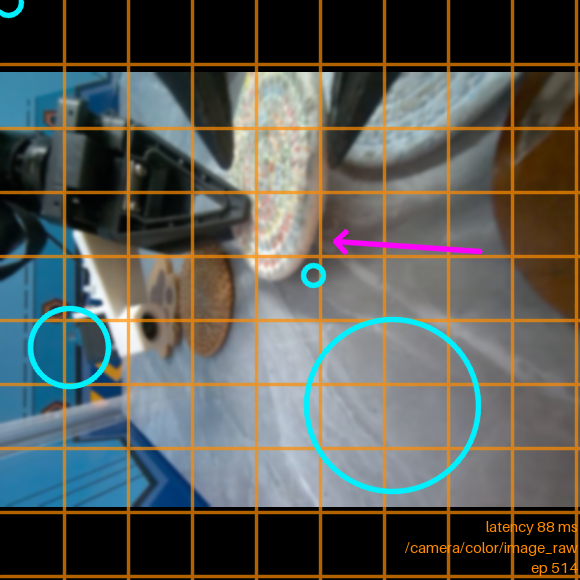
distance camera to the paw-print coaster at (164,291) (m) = 0.305
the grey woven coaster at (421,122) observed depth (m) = 0.101
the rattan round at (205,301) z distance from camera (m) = 0.228
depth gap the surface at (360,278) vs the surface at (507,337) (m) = 0.037
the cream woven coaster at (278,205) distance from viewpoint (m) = 0.126
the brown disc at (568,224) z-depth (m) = 0.071
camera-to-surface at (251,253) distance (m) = 0.152
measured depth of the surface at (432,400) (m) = 0.101
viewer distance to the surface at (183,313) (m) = 0.265
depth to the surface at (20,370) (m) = 0.444
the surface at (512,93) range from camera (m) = 0.087
